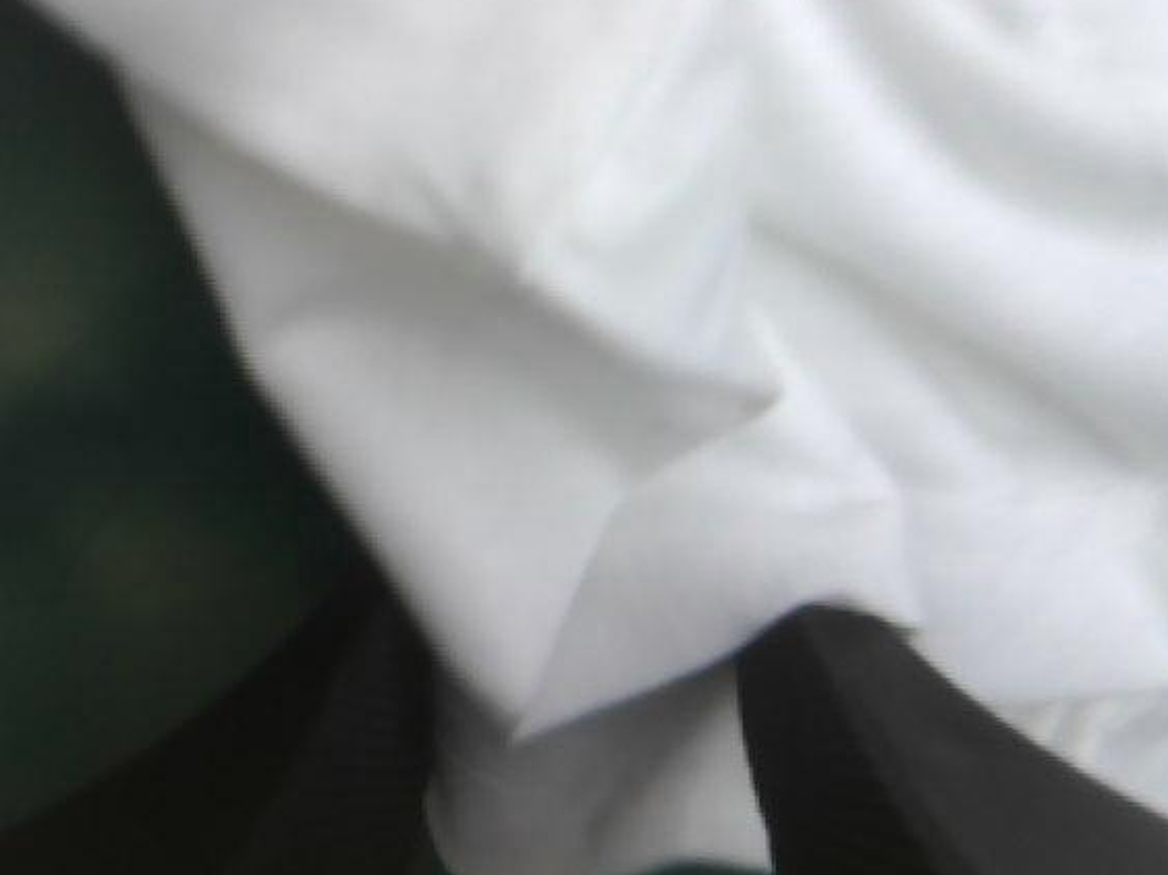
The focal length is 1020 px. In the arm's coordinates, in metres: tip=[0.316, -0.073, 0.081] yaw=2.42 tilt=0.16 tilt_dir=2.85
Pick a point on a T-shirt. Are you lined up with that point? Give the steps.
T-shirt: pixel (725, 258)
Where the gripper would land: (602, 601)
Gap right in the picture ~ 0.015 m
Gap up in the picture ~ 0.040 m
Picture right, in the arm's axes = (cos(yaw), sin(yaw)) = (cos(2.42), sin(2.42)) = (-0.751, 0.661)
Picture up, in the arm's axes = (-sin(yaw), cos(yaw)) = (-0.661, -0.751)
Move = gap right * picture right + gap up * picture up = 0.015 * (-0.751, 0.661) + 0.040 * (-0.661, -0.751) = (-0.038, -0.020) m
Goal = tip + move = (0.316, -0.073) + (-0.038, -0.020) = (0.278, -0.093) m
Distance to move = sqrt((-0.038)**2 + (-0.020)**2) = 0.043 m
Lined up (within 0.02 m)? 0.043 >= 0.02, so no
